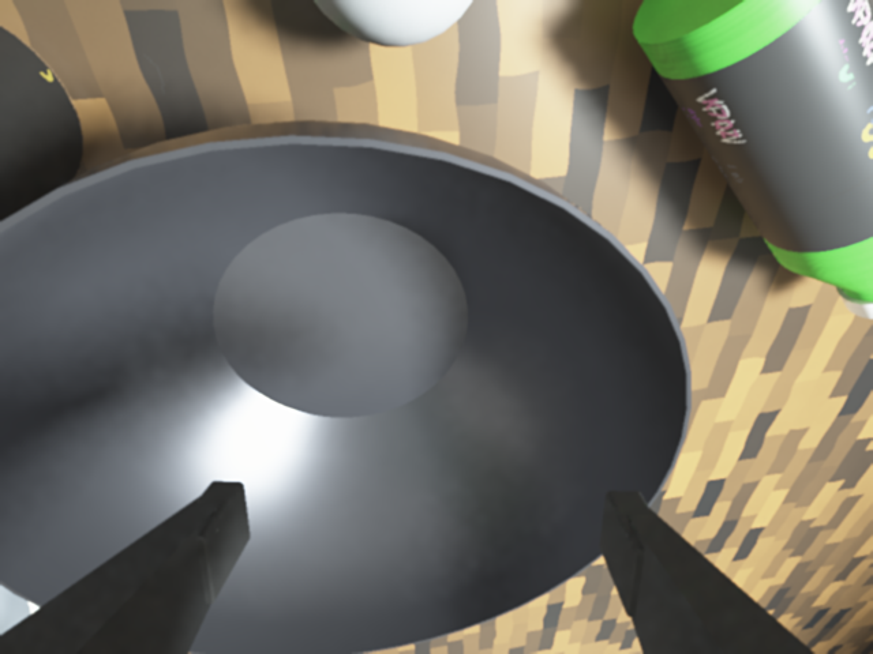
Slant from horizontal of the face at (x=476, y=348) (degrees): 41
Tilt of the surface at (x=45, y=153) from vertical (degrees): 0
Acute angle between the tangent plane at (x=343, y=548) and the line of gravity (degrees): 29
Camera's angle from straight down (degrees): 37
